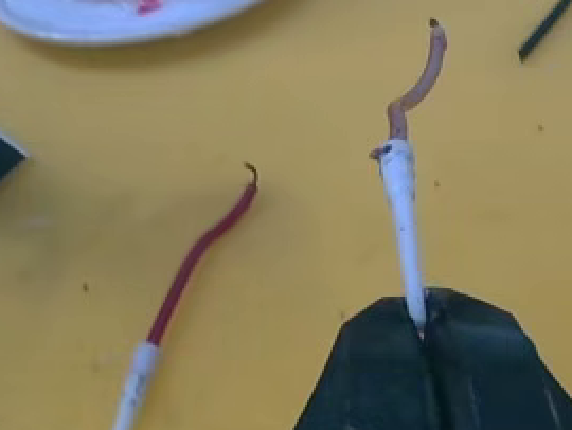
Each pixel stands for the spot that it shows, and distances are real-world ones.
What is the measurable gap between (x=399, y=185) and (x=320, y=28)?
154 millimetres

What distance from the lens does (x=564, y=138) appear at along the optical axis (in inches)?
8.10

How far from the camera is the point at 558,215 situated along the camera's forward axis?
0.614ft

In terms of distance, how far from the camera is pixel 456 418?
70 mm

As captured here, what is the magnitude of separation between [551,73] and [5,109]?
0.164 meters

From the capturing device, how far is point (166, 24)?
26.3cm

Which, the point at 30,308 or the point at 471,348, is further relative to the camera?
the point at 30,308

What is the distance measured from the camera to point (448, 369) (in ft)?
0.248

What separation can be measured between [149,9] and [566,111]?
0.441 ft

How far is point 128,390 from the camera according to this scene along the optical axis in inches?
6.75

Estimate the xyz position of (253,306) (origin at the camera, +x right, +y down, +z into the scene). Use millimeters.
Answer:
(-7, 20, 183)

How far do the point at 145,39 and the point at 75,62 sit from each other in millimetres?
27

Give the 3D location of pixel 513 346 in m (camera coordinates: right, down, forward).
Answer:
(0.022, 0.013, 0.078)

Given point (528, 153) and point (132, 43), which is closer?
point (528, 153)

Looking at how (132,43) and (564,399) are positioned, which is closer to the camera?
(564,399)

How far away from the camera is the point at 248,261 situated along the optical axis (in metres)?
0.193

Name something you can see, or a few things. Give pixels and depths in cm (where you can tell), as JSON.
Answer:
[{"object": "red candle", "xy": [176, 287], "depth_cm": 19.1}, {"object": "tan-brown candle", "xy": [433, 66]}]

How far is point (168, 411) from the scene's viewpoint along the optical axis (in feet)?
0.547
